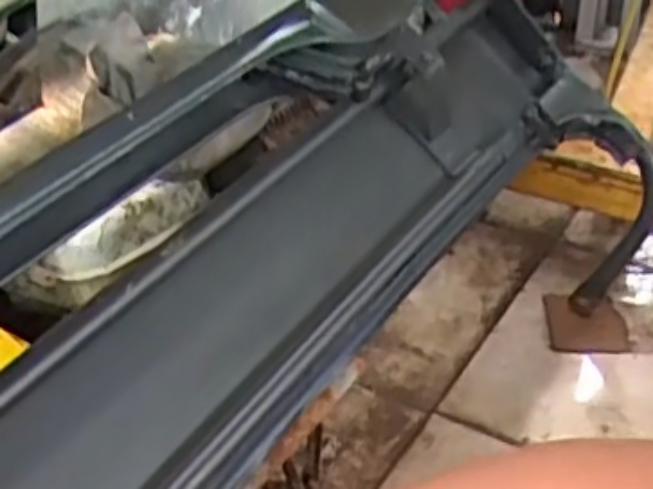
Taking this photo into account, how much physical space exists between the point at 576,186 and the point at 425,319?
0.267m

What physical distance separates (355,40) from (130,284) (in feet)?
0.920

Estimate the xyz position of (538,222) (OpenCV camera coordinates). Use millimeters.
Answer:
(306, -33, 1471)

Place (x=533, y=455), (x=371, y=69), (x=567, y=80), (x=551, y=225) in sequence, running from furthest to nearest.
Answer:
(x=551, y=225)
(x=567, y=80)
(x=371, y=69)
(x=533, y=455)

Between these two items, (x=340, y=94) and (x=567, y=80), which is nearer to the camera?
(x=340, y=94)

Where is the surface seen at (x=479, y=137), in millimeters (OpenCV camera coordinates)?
(165, -116, 1101)

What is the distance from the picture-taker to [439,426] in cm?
118.3

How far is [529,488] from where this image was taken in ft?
1.133

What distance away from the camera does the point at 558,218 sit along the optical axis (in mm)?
1444

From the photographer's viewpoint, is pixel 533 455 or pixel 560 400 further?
pixel 560 400

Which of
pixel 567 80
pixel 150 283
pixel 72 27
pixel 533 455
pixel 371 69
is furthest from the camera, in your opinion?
pixel 567 80

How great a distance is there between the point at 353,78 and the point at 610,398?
23.55 inches

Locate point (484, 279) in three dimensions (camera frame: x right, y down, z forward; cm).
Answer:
(21.6, 4.8, 139.2)

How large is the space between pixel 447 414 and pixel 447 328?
6.07 inches

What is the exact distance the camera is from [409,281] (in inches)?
37.63

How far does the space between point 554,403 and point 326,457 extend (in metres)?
0.306

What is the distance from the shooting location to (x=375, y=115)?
0.932 metres

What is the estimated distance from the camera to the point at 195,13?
3.787ft

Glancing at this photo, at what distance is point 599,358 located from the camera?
50.62 inches

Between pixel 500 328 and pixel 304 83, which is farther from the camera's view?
pixel 500 328

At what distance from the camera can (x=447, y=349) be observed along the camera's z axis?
1.282 meters

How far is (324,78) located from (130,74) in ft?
0.563

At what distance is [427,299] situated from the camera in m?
1.366
